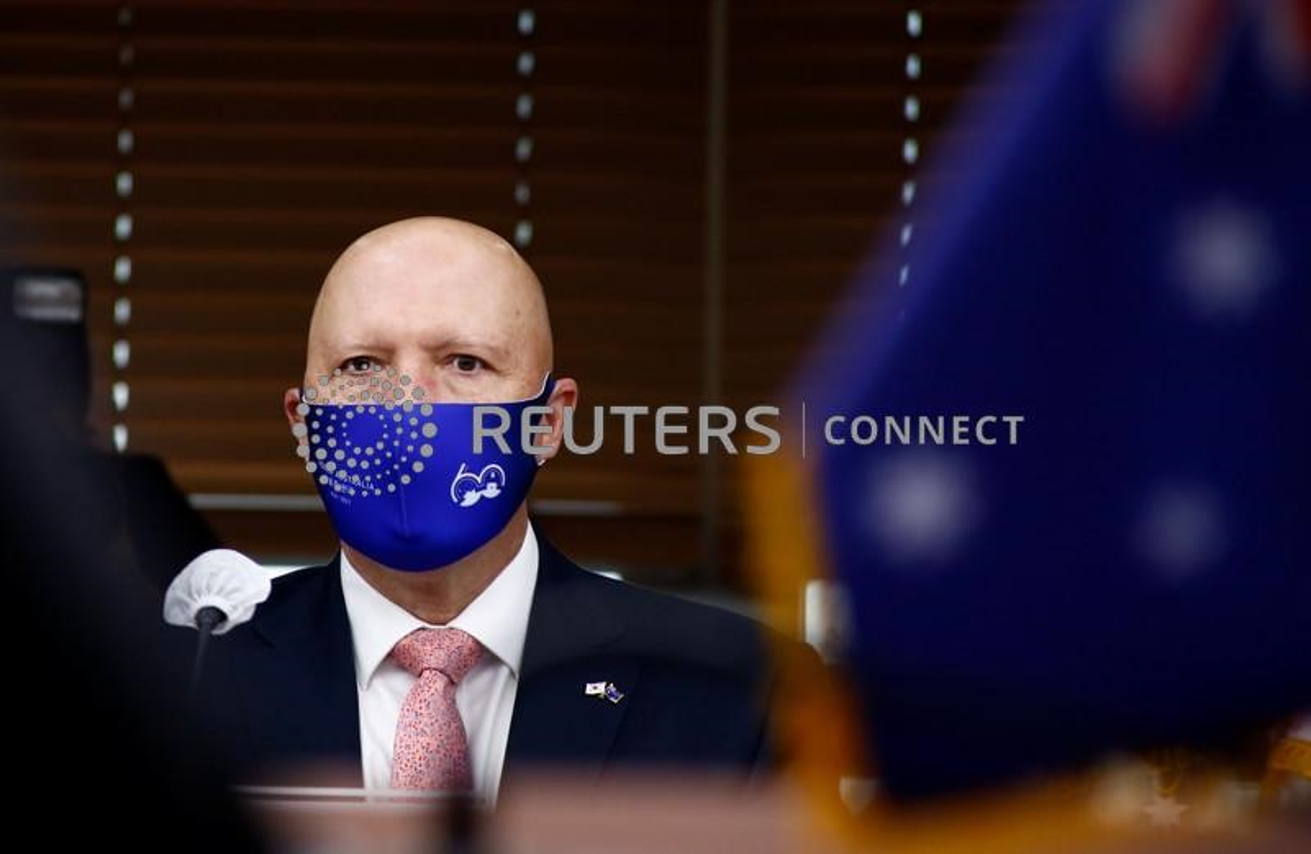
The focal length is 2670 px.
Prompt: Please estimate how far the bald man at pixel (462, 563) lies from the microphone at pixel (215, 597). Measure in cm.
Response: About 17.0 centimeters, straight-line.

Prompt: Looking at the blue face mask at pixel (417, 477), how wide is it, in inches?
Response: Around 5.7 inches, I'd say.

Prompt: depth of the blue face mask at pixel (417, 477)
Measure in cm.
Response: Looks like 172.9 centimeters.

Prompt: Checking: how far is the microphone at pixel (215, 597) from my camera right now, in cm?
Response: I'd estimate 164.5 centimeters.

